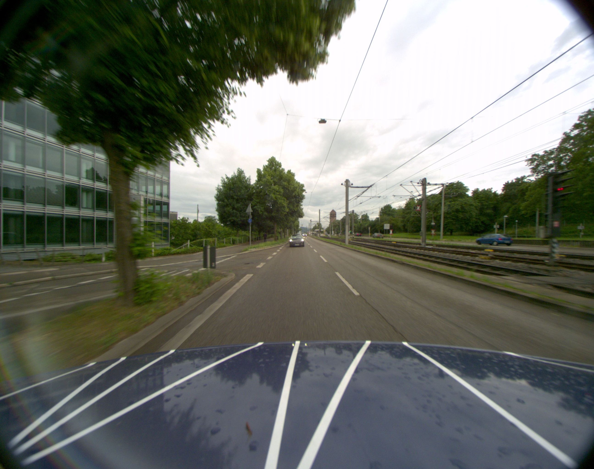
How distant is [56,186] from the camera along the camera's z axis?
21820 millimetres

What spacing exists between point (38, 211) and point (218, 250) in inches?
726

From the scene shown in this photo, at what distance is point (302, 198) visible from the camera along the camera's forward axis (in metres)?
33.8

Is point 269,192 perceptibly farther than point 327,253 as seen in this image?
Yes

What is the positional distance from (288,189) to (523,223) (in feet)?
191

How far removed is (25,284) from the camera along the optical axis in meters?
7.48

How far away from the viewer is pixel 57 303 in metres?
5.54

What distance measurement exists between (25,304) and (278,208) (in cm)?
2802

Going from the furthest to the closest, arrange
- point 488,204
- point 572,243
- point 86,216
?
point 488,204, point 86,216, point 572,243

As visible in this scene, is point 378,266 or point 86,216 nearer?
point 378,266

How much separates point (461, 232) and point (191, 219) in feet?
275

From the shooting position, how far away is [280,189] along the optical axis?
30.9 m

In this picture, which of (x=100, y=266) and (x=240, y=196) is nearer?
(x=100, y=266)

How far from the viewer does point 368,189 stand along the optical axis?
79.5ft

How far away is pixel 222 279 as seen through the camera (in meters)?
6.86

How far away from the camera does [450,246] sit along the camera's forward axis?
21715 mm

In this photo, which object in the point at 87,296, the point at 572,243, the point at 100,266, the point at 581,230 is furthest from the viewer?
the point at 581,230

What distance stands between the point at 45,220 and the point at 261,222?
92.0 feet

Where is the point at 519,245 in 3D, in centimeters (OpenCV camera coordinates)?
(2622, 105, 2466)

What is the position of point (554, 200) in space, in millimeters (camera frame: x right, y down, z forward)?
(9853, -1393, 8036)

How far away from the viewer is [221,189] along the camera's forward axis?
1342 inches

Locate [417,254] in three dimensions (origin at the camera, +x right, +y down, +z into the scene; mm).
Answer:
(8891, 1355, 15519)

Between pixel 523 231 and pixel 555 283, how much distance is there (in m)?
60.8
